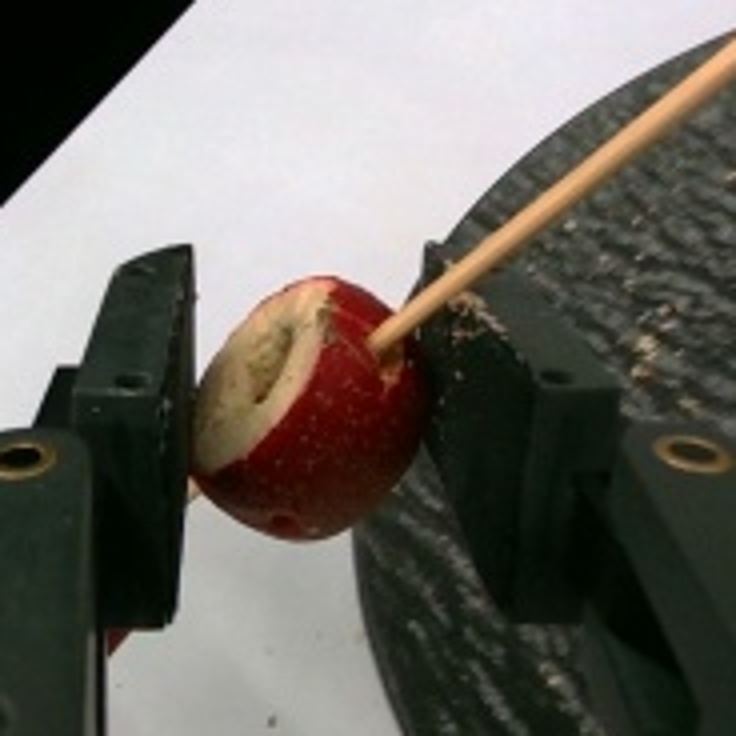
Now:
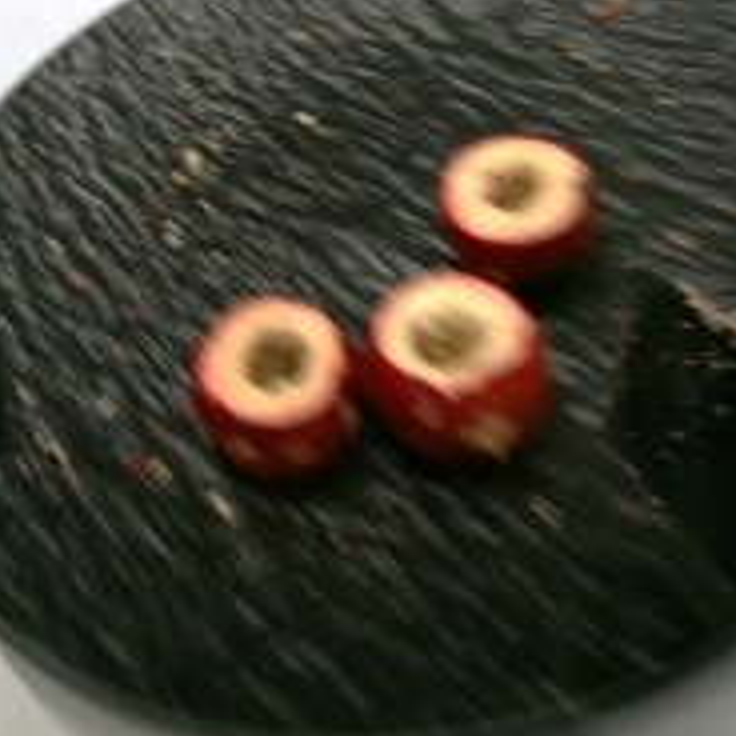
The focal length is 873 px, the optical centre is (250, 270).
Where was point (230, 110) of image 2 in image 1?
[671, 278]
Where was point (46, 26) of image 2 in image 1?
[388, 204]
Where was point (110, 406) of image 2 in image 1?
hidden
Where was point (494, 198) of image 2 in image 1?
out of view
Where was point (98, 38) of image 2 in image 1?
[482, 219]
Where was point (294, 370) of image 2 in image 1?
out of view
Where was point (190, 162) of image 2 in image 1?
[643, 349]
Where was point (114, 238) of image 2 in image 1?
hidden
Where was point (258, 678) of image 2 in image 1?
out of view
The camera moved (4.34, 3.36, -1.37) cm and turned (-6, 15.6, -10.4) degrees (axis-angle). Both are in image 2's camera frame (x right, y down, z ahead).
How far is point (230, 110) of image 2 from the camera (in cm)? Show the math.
Match in image 1: (671, 278)
Lens distortion: small
With the camera's turn undone = (671, 278) rotated by (6, -15.6, 10.4) degrees = (408, 239)
Shift in x = 408 − 230 = 178 px
Pixels from centre = 408 − 250 = 158 px
Depth = (focal length × move right − pixels from centre × move ahead) ÷ shift = (873 × 4.34 − 158 × (-1.37)) ÷ 178 = (3788.82 − (-216.46)) ÷ 178 = 4005.28 ÷ 178 = 22.5 cm
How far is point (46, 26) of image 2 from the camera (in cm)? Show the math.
Match in image 1: (388, 204)
Lens distortion: small
With the camera's turn undone = (388, 204) rotated by (6, -15.6, 10.4) degrees = (168, 116)
Shift in x = 168 − 46 = 122 px
Pixels from centre = 168 − 250 = -82 px
Depth = (focal length × move right − pixels from centre × move ahead) ÷ shift = (873 × 4.34 − (-82) × (-1.37)) ÷ 122 = (3788.82 − 112.34) ÷ 122 = 3676.48 ÷ 122 = 30.1 cm
